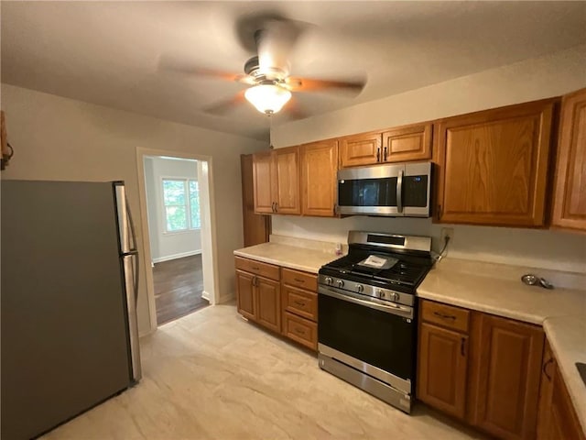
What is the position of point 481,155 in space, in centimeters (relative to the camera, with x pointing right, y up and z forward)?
(127, 43, 172)

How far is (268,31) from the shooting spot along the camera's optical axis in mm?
1345

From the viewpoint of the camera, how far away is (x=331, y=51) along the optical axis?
63.1 inches

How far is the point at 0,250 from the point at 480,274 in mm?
3232

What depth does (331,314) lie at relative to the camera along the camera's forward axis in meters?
2.20

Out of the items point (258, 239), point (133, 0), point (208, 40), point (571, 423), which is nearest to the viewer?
point (571, 423)

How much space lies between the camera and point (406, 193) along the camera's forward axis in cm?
196

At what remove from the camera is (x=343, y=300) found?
2.10 metres

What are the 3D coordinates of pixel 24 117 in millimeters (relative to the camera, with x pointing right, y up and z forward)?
(-2179, 828, 2076)

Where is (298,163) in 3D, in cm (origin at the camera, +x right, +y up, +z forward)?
(6, 59, 268)

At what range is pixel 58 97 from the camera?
223 cm

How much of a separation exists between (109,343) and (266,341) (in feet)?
4.72

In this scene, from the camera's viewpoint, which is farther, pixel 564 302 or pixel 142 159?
pixel 142 159

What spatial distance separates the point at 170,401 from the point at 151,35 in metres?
2.51

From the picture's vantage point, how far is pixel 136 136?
2.75m

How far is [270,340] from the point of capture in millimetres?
2803

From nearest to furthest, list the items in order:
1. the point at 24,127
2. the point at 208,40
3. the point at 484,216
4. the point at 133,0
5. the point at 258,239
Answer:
the point at 133,0
the point at 208,40
the point at 484,216
the point at 24,127
the point at 258,239

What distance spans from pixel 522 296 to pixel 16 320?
3154 millimetres

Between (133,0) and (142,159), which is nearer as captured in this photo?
(133,0)

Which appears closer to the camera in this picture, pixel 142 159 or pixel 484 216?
pixel 484 216

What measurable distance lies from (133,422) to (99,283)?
3.34 feet

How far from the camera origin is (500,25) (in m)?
1.37

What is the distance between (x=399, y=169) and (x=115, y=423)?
2775mm
